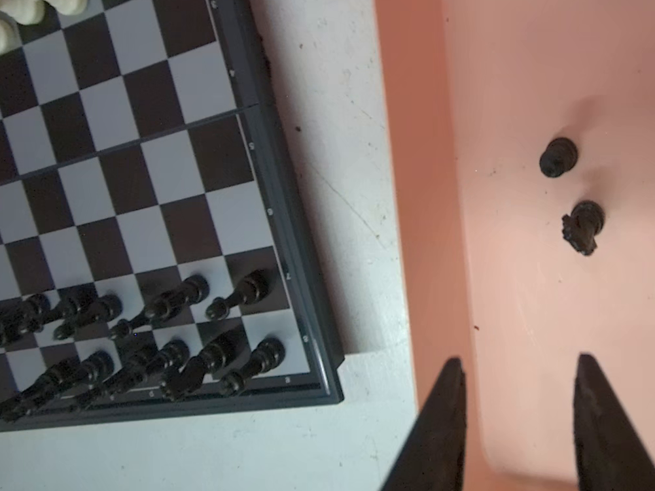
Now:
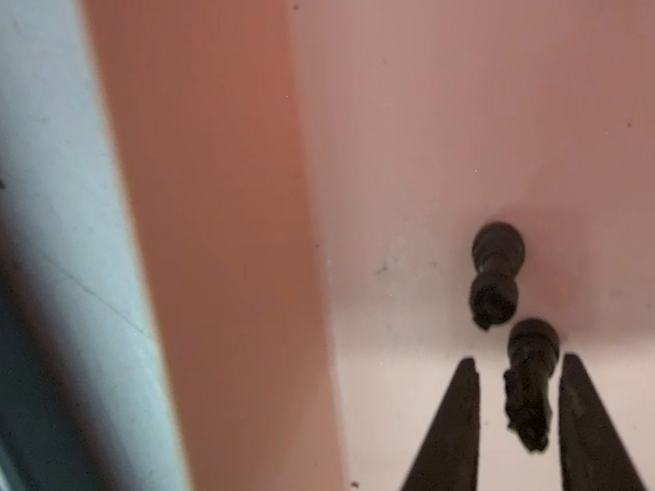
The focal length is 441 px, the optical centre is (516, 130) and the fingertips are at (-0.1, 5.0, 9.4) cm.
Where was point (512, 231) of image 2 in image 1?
[568, 139]
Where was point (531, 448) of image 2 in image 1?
[578, 250]
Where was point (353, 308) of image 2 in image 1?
[476, 198]
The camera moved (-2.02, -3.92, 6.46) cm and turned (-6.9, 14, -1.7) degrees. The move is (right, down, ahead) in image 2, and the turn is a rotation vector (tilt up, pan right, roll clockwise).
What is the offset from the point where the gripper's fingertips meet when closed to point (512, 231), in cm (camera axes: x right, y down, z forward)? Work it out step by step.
Same point in image 1: (568, 139)
Lens distortion: small
With the camera's turn undone = (568, 139) rotated by (6.9, -14, 1.7) degrees = (460, 85)
Parallax in y = 85 - 231 = -146 px
Pixels from centre = 85 - 130 = -45 px
Depth = (focal length * move down - pixels from centre * move ahead) / parallax = (441 * (-3.92) - (-45) * 6.46) / (-146) = (-1728.72 - (-290.7)) / (-146) = -1438.02 / (-146) = 9.8 cm
Right of the camera ~ -0.1 cm
Down from the camera ~ 2.1 cm
From the fingertips = (right, down, depth) - fingertips = (-0.1, 2.1, 9.8) - (-0.1, 5.0, 9.4) = (0.0, -2.9, 0.4) cm
Between the fingers? no
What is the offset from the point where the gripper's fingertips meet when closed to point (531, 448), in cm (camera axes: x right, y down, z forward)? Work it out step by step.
Same point in image 1: (578, 250)
Lens distortion: small
With the camera's turn undone = (578, 250) rotated by (6.9, -14, 1.7) degrees = (467, 194)
Parallax in y = 194 - 448 = -254 px
Pixels from centre = 194 - 130 = 64 px
Depth = (focal length * move down - pixels from centre * move ahead) / parallax = (441 * (-3.92) - 64 * 6.46) / (-254) = (-1728.72 - 413.44) / (-254) = -2142.16 / (-254) = 8.4 cm
Right of the camera ~ 0.3 cm
Down from the camera ~ 5.7 cm
From the fingertips = (right, down, depth) - fingertips = (0.3, 5.7, 8.4) - (-0.1, 5.0, 9.4) = (0.4, 0.7, -1.0) cm
Between the fingers? yes
